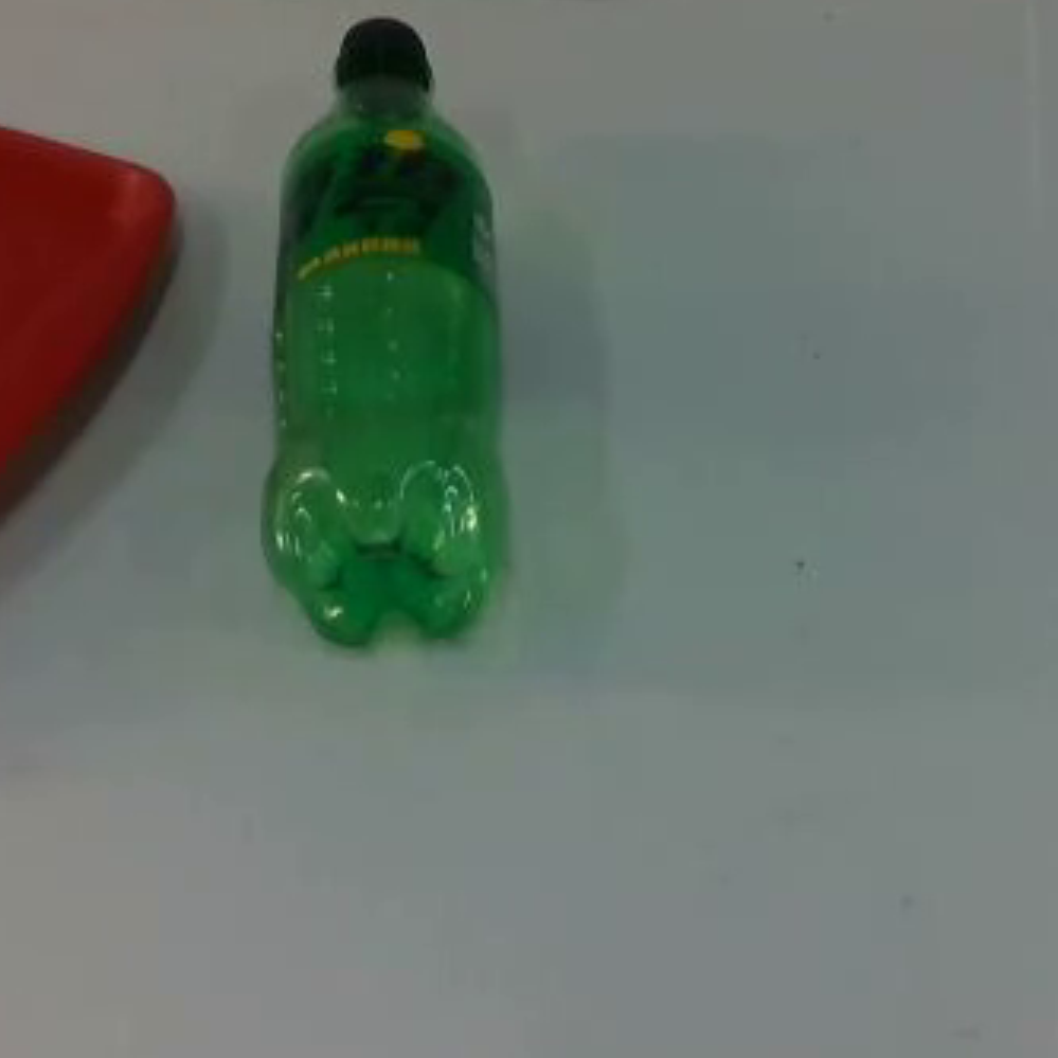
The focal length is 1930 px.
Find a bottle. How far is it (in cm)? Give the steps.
Location: (386, 478)
Edges: (274, 332), (497, 332)
Span in the image = 497 - 274 = 223 px
Actual span ~ 6.0 cm
Distance = focal length * actual span / span in the image = 1930 * 6.0 / 223 = 51.9 cm
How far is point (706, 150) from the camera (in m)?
0.659
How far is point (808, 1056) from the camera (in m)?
0.434
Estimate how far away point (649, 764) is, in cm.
48.8
